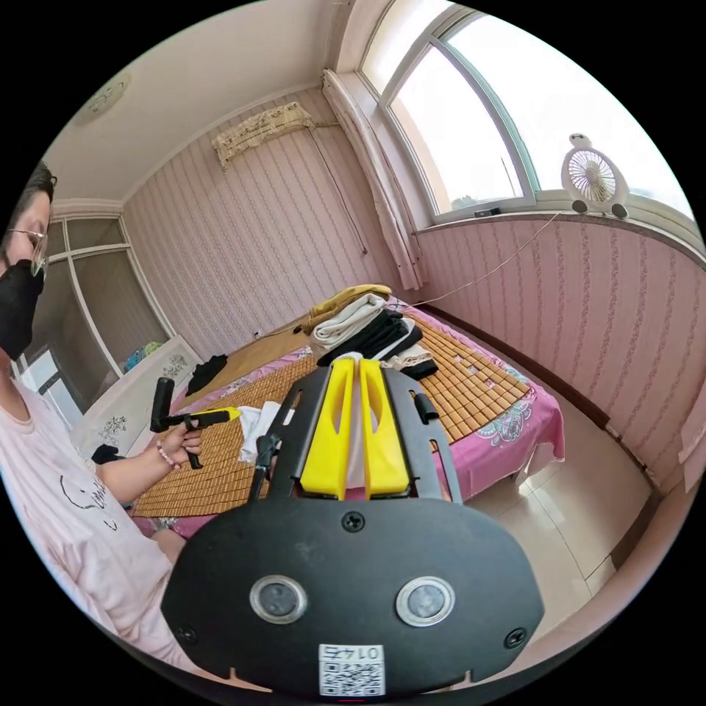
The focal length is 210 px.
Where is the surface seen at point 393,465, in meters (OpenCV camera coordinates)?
(0.013, 0.035, 0.064)

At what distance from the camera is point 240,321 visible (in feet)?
6.708

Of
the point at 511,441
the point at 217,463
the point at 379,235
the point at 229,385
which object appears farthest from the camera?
the point at 379,235

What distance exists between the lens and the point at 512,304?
1.047 metres

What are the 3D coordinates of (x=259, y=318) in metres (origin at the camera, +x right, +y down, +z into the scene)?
(-1.030, -0.456, 2.074)

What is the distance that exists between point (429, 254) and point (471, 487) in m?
1.829

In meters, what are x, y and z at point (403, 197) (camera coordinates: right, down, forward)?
(0.435, -1.471, 1.503)

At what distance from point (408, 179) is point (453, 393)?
1.947 meters

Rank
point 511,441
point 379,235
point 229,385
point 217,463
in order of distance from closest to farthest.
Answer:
1. point 511,441
2. point 217,463
3. point 229,385
4. point 379,235

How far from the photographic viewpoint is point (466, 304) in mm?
1522

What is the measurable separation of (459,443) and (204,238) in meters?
2.514

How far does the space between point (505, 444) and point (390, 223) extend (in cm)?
188.5

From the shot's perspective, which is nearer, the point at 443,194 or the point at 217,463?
the point at 217,463

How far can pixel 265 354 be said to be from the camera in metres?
1.595

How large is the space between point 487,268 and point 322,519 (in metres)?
1.535

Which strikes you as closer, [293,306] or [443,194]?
[443,194]

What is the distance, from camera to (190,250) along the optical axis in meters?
1.551

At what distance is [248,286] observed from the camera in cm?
188.0

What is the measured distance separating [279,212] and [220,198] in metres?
0.641

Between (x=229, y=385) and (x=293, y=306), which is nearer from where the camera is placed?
(x=229, y=385)

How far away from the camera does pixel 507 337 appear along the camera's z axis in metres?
1.211

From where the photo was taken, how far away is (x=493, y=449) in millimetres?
413

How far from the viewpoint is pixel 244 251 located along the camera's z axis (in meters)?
1.698
